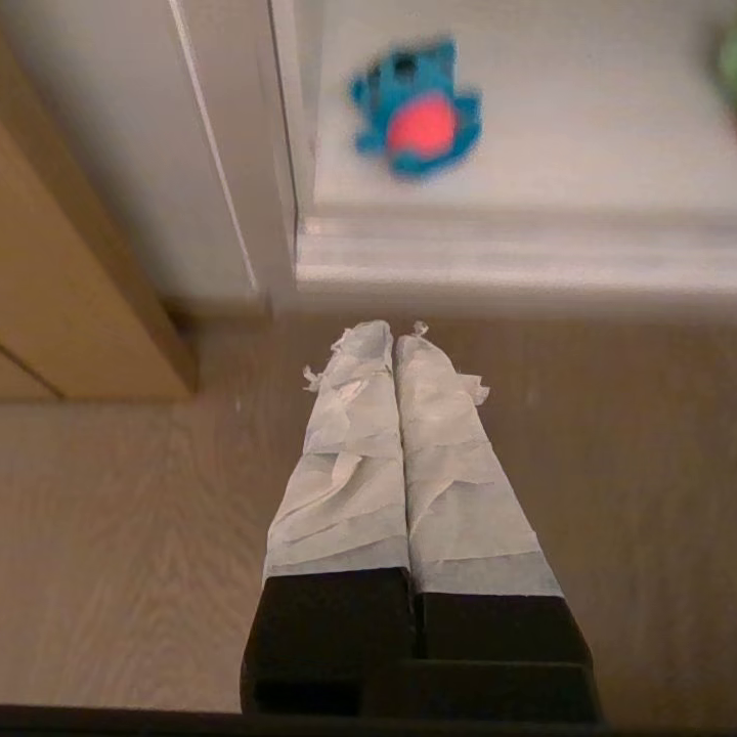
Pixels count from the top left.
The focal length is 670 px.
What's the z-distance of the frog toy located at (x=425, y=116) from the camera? The frog toy located at (x=425, y=116) sits about 75.3cm away.
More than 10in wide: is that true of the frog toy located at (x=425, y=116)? No.
